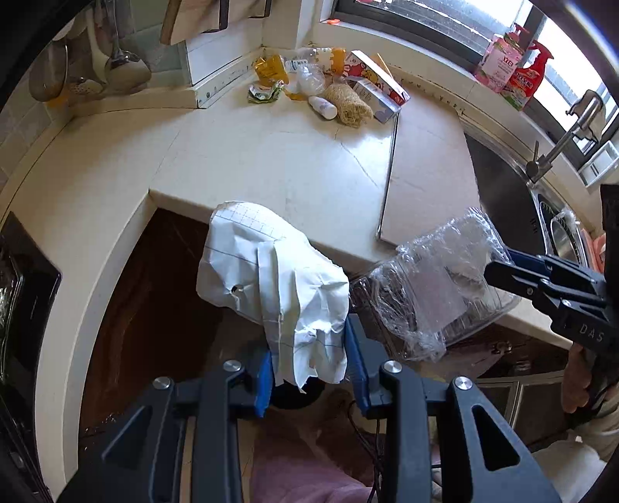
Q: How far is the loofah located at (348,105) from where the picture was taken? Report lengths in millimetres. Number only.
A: 273
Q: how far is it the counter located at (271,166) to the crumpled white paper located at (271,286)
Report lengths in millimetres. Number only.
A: 180
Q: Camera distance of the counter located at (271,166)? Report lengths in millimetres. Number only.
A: 234
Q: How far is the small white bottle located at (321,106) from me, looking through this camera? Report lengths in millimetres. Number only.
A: 282
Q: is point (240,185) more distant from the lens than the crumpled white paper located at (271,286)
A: Yes
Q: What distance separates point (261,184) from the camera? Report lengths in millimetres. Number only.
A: 222
